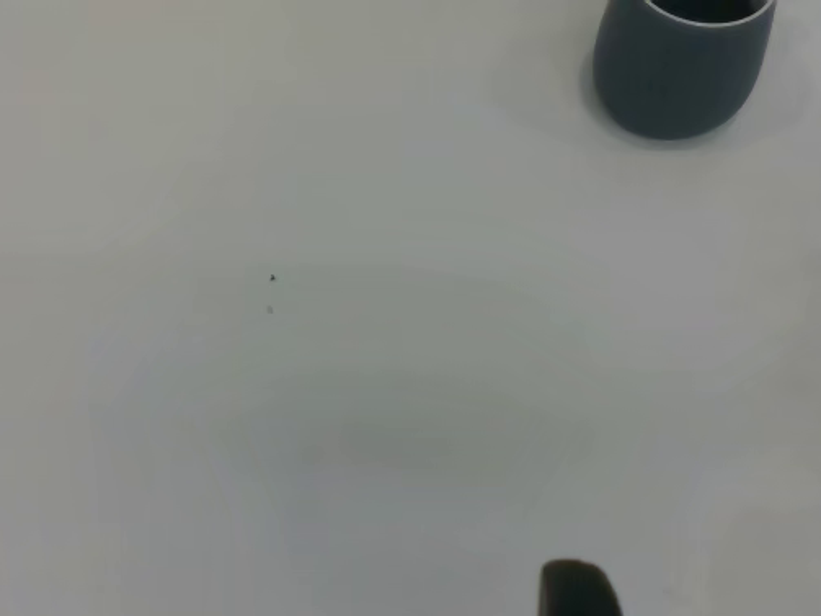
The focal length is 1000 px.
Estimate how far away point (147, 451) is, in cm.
51.9
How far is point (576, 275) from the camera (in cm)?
56.1
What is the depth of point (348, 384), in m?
0.534
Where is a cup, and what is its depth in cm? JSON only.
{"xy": [674, 61], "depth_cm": 53.8}
